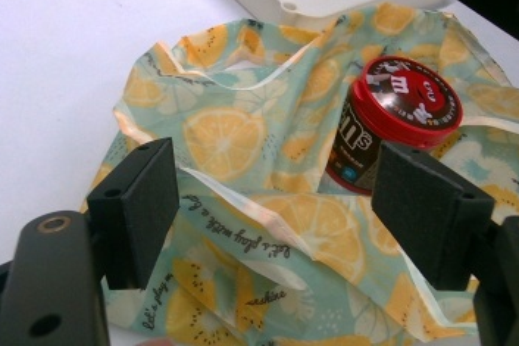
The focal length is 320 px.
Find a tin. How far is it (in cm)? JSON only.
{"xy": [402, 106], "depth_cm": 17.9}
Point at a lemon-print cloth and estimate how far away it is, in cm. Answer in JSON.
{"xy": [283, 270], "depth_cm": 12.4}
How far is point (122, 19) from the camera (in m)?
0.288
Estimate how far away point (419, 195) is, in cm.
8.5
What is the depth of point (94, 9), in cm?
28.9
